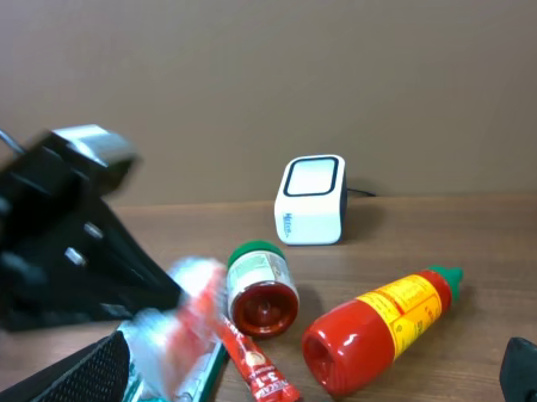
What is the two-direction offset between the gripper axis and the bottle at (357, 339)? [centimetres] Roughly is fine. right: 3 and down: 13
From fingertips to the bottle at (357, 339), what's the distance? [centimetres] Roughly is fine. 19
